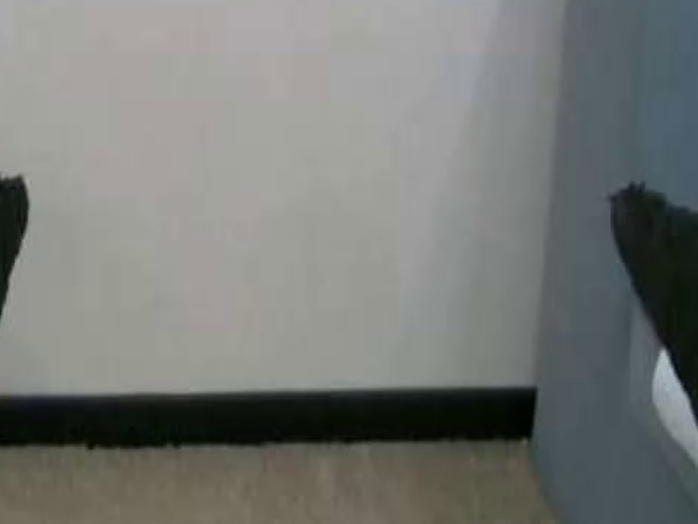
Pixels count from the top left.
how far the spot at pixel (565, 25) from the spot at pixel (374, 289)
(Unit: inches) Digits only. 11.4
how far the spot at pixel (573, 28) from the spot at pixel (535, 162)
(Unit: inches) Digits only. 4.6
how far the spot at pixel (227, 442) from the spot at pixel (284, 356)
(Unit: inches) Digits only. 4.0
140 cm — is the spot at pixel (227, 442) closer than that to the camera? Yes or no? yes
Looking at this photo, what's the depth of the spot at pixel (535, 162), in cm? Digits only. 79.6
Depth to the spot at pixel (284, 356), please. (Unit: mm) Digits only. 816
